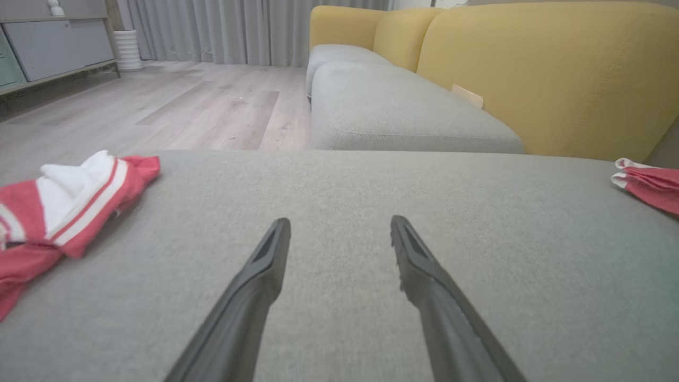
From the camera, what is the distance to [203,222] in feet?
0.840

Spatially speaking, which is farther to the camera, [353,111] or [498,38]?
[498,38]

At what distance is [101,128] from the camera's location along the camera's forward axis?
1.350 metres

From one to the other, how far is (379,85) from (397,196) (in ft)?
2.454

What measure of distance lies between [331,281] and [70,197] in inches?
9.99

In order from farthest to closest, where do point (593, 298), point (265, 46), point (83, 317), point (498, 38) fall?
point (265, 46) > point (498, 38) > point (593, 298) > point (83, 317)

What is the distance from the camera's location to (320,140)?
70.7cm

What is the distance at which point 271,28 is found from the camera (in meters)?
3.170

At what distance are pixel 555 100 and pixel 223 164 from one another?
2.656ft

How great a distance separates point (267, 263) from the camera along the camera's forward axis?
0.080 meters

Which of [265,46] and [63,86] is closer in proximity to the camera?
[63,86]

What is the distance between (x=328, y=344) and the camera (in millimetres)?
172

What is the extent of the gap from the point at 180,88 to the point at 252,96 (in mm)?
648

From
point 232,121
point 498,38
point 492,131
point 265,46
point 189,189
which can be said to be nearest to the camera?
point 189,189

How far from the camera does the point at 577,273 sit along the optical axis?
0.230 metres

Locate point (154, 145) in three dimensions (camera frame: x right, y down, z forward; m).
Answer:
(-0.898, -0.275, 1.229)

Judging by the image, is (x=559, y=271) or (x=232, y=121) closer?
(x=559, y=271)

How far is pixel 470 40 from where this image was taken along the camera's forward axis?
102.1 cm

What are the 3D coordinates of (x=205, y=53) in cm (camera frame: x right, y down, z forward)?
(-171.0, -189.9, 323.5)

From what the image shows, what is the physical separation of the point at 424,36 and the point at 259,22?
2.531 metres

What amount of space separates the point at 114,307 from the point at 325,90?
3.002 ft

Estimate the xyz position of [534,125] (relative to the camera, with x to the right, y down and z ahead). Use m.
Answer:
(0.548, -0.217, 0.711)

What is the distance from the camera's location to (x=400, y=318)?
0.618 ft
